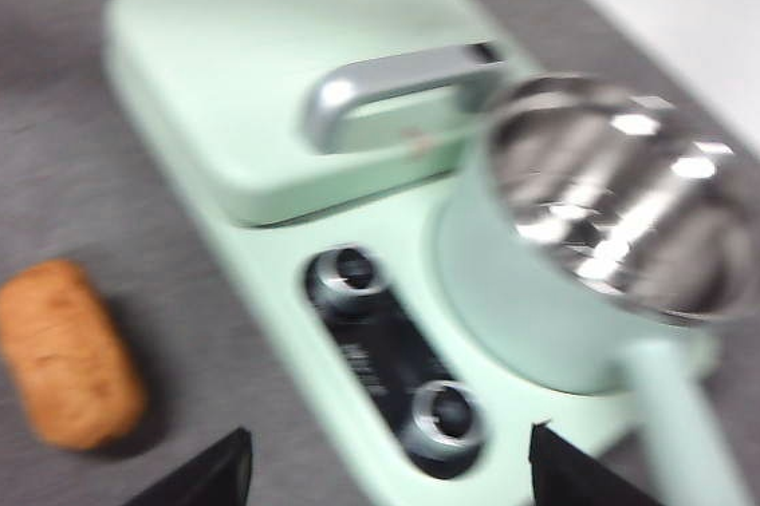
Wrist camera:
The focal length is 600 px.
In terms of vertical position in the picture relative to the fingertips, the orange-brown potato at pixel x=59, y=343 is further up.
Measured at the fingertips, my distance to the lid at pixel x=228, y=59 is 0.29 meters.
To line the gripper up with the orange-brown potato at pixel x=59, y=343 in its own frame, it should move 0.15 meters left and 0.04 meters down.
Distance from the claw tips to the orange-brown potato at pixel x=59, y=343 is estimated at 0.21 meters.
